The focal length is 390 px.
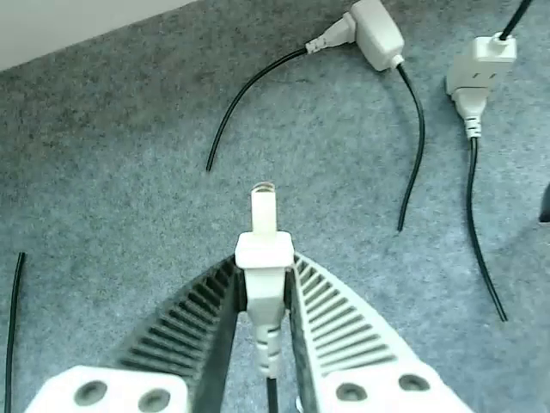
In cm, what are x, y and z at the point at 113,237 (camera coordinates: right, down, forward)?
(-11.9, 2.2, 28.4)

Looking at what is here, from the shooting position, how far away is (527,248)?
28.0 cm

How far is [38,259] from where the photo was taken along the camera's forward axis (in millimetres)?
281

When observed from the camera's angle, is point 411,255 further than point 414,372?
Yes

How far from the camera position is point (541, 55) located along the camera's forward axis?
0.316 meters

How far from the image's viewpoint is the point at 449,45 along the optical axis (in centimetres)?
31.8

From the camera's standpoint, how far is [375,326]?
3.70 inches

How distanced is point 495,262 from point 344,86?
0.173 m

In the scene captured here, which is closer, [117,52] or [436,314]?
[436,314]

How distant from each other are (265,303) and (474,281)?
8.32 inches

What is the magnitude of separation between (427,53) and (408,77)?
39mm

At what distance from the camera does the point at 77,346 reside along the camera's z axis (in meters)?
0.267

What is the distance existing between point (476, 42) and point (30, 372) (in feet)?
1.234

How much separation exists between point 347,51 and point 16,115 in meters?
0.269

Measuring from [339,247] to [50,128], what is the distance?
9.48 inches

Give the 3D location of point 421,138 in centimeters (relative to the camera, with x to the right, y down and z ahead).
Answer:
(10.8, -5.0, 28.7)

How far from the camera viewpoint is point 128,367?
8.1cm

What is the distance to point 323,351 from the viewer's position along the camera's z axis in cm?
8.6

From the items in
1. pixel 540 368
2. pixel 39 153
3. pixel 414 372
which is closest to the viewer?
pixel 414 372

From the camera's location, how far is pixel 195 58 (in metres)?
0.317

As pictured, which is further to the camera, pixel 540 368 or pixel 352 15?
pixel 352 15

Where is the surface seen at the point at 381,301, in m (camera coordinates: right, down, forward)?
(0.074, 0.066, 0.272)

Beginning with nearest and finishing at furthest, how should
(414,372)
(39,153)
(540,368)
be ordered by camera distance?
(414,372), (540,368), (39,153)
